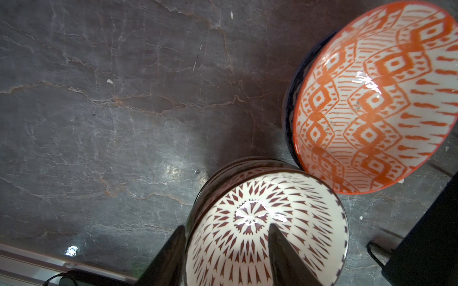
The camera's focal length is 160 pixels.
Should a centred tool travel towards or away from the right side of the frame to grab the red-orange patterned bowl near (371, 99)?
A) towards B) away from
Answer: A) towards
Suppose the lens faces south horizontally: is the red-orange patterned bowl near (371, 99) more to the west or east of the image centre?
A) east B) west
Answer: B) west
